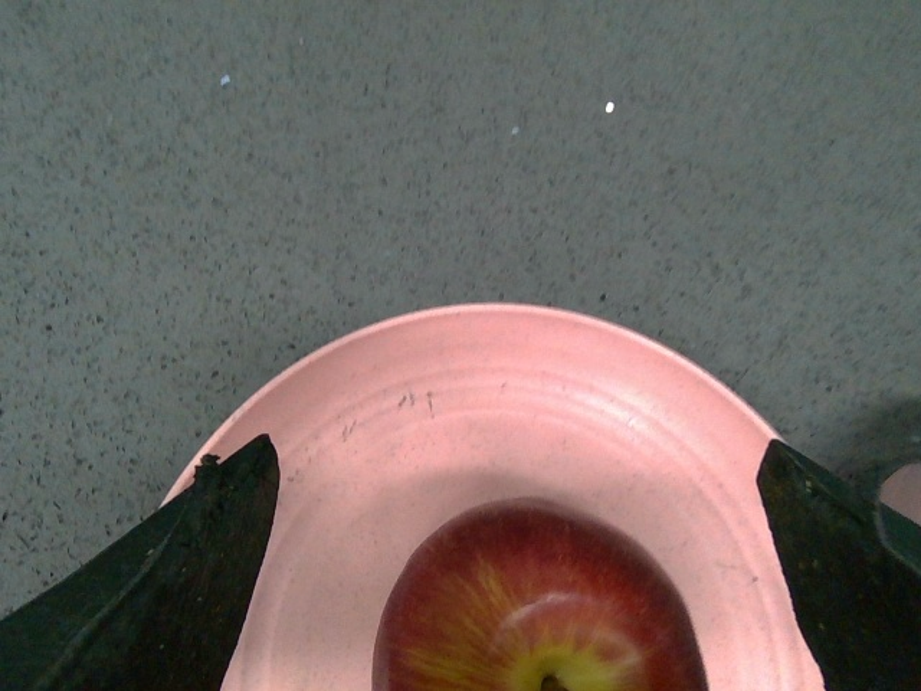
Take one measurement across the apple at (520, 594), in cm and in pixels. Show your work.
Physical span ≈ 6.5 cm
Opposite edges: (390, 594), (678, 594)
Span in the image = 678 - 390 = 288 px
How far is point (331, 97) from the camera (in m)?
0.271
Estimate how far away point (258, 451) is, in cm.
9.2
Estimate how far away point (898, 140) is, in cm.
29.9
